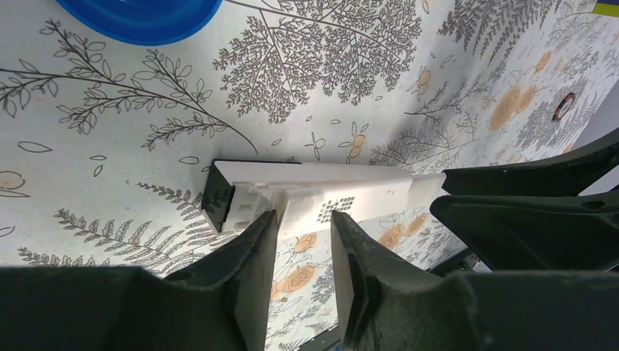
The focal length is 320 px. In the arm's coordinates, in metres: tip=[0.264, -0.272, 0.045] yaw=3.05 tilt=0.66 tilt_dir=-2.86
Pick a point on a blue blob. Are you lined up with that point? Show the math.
Blue blob: at (140, 22)
Where the gripper would land if lowered vertically: (300, 212)
Error right in the image ≈ -0.044 m
Error up in the image ≈ 0.086 m
Image right, in the arm's axes = (cos(yaw), sin(yaw)) = (cos(3.05), sin(3.05)) = (-0.996, 0.091)
Image up, in the arm's axes = (-sin(yaw), cos(yaw)) = (-0.091, -0.996)
Move = error right × image right + error up × image up = -0.044 × (-0.996, 0.091) + 0.086 × (-0.091, -0.996) = (0.036, -0.090) m
New position = tip + move = (0.264, -0.272) + (0.036, -0.090) = (0.300, -0.362) m
Distance to move = √(0.036² + (-0.090)²) = 0.097 m
Lined up (within 0.02 m)? 0.097 ≥ 0.02, so no
